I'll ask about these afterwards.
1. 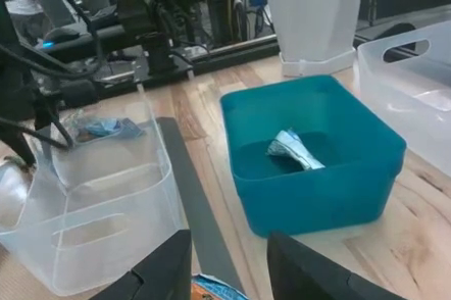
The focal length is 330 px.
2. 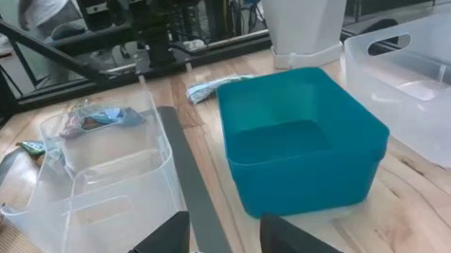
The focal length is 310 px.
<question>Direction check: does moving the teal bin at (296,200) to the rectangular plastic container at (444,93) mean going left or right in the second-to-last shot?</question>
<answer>Right.</answer>
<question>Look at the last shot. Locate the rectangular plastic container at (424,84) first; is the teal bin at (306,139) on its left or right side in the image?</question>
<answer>Left.</answer>
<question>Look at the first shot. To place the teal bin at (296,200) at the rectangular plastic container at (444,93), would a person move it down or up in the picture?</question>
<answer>Up.</answer>
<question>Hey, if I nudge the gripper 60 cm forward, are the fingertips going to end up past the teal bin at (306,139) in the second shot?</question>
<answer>Yep.</answer>
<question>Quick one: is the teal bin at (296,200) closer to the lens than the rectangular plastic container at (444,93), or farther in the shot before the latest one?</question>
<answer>Closer.</answer>
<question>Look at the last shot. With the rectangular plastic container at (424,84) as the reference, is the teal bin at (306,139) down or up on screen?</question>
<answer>Down.</answer>
